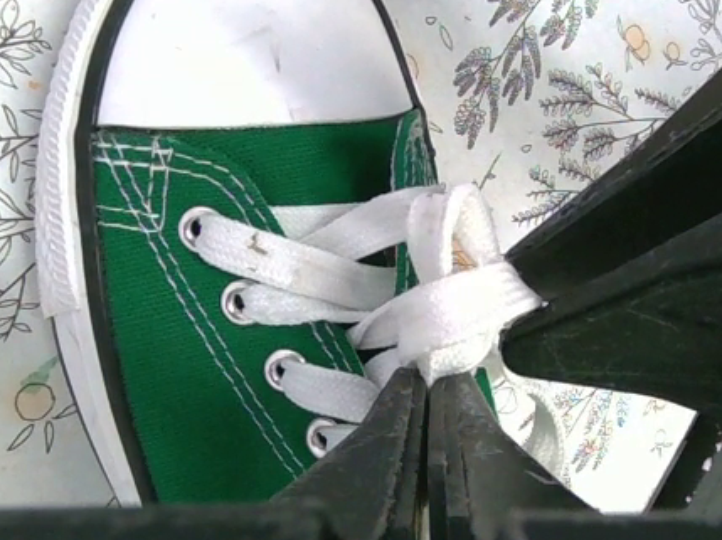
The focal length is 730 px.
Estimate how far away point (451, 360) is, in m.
0.13
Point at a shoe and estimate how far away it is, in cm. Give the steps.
Location: (238, 201)
Endpoints: (42, 294), (418, 98)
Size in the image = √((418 − 42)² + (294 − 98)²) = 424 px
Actual size ≈ 9.3 cm
Distance from the camera = focal length × actual size ÷ size in the image = 730 × 9.3 ÷ 424 = 16.0 cm
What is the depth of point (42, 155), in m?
0.15
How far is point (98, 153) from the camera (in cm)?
14.3
